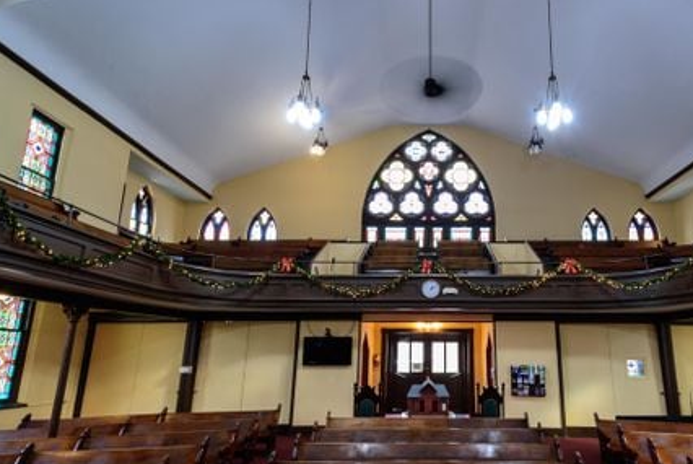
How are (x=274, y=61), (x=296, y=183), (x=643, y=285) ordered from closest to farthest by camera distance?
(x=643, y=285) → (x=274, y=61) → (x=296, y=183)

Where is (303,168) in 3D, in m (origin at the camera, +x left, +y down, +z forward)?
(1.12, -1.86, 13.67)

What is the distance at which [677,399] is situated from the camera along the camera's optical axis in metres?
7.59

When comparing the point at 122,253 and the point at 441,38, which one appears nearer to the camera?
the point at 122,253

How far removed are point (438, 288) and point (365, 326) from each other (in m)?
2.48

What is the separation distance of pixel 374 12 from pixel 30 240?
7.13m

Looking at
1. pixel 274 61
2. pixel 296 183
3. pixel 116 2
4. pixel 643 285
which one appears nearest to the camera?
pixel 643 285

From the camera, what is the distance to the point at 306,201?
44.2ft

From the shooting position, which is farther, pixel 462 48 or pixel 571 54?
pixel 462 48

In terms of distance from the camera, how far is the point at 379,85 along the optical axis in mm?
11207

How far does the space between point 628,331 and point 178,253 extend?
375 inches

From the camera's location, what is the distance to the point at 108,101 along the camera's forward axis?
31.5 feet

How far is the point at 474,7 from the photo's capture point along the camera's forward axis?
884cm

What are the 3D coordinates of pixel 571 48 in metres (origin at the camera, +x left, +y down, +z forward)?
(-4.58, -3.71, 8.22)

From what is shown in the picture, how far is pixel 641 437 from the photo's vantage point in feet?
14.4

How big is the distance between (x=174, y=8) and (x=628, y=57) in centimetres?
818

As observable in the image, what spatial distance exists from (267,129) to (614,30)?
8.20m

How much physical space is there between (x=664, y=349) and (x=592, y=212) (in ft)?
15.8

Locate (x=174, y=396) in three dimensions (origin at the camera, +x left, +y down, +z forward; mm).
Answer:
(3516, 3559, 9962)

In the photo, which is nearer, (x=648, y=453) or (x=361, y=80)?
(x=648, y=453)

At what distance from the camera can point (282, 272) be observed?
8582 millimetres

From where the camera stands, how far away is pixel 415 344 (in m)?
10.6

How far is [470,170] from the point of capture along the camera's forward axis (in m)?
12.9
